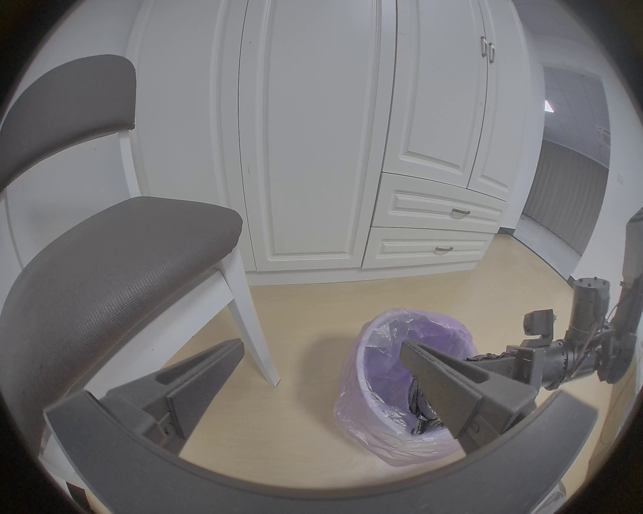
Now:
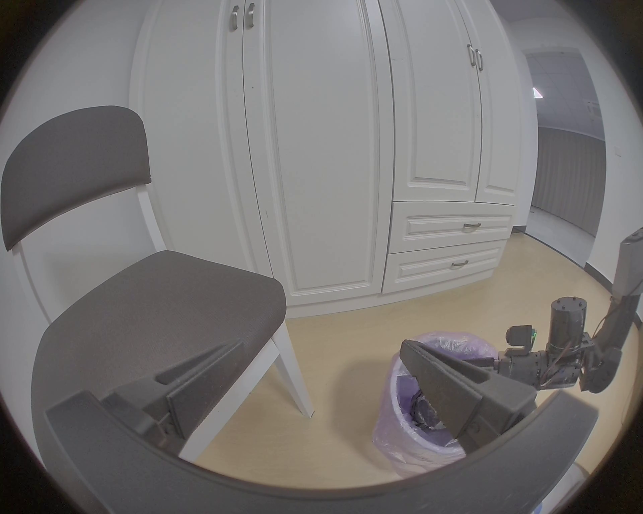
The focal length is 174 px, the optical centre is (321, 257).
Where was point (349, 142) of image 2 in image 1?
[342, 104]
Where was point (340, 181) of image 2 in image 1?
[328, 143]
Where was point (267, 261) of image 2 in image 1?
[245, 221]
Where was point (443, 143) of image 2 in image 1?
[441, 122]
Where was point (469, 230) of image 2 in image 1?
[457, 216]
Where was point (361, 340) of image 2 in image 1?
[336, 313]
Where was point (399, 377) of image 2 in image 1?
[368, 349]
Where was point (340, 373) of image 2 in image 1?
[311, 344]
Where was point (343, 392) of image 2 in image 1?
[311, 363]
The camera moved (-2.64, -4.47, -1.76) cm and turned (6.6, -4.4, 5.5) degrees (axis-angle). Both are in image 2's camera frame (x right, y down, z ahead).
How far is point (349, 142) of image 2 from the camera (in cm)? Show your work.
Match in image 1: (342, 104)
Lens distortion: too large to triangulate
Estimated depth ≈ 41.0 cm
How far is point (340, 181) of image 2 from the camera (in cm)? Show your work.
Match in image 1: (328, 143)
Lens distortion: too large to triangulate
Estimated depth ≈ 45.9 cm
